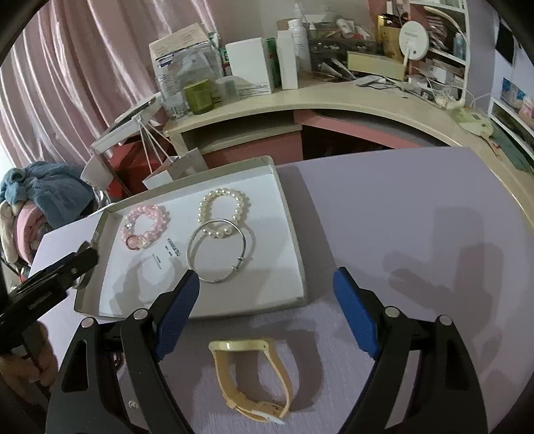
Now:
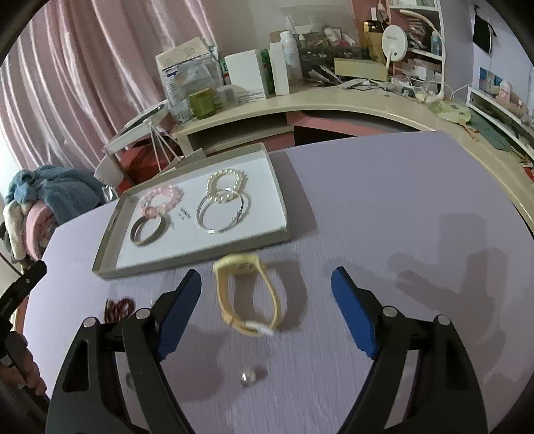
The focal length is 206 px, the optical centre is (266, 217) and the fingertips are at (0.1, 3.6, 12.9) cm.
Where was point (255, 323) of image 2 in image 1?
[262, 413]
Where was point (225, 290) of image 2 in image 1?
[226, 371]
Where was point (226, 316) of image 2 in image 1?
[229, 402]
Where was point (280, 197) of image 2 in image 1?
[295, 245]
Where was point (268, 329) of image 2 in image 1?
[278, 419]
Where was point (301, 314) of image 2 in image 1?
[315, 395]
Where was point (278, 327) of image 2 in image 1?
[289, 411]
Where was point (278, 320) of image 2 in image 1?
[289, 407]
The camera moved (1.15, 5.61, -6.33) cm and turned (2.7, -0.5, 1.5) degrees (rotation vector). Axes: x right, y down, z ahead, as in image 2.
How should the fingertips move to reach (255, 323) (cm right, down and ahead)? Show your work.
Match in image 1: (262, 413)
Lens distortion: too large to triangulate
Estimated depth ≈ 15.2 cm
Right of the camera ≈ -0.9 cm
Down from the camera ≈ 8.7 cm
From the fingertips = (right, down, depth) − fingertips = (-0.9, 8.7, 15.2) − (0.1, 3.6, 12.9) = (-1.0, 5.1, 2.3) cm
If I closed now, would that point be between the fingertips? no
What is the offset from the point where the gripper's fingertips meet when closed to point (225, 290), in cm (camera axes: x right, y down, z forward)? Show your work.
Match in image 1: (226, 371)
Lens distortion: too large to triangulate
Estimated depth ≈ 18.5 cm
Right of the camera ≈ -3.9 cm
Down from the camera ≈ 6.9 cm
From the fingertips = (right, down, depth) − fingertips = (-3.9, 6.9, 18.5) − (0.1, 3.6, 12.9) = (-4.0, 3.3, 5.6) cm
If I closed now, would that point be between the fingertips? no
